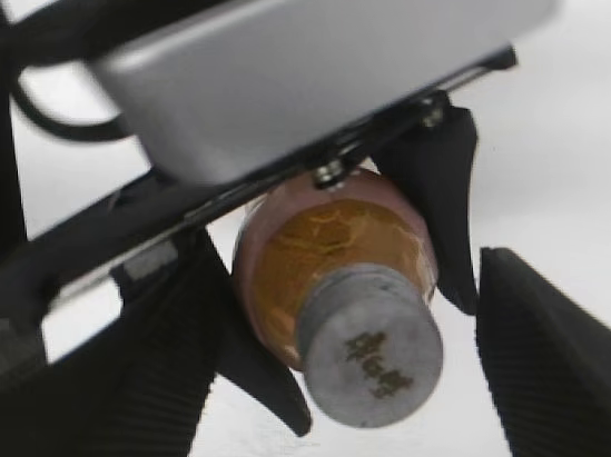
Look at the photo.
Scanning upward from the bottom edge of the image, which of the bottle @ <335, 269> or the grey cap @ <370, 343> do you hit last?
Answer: the bottle
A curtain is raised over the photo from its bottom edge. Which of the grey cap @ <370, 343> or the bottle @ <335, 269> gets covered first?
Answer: the grey cap
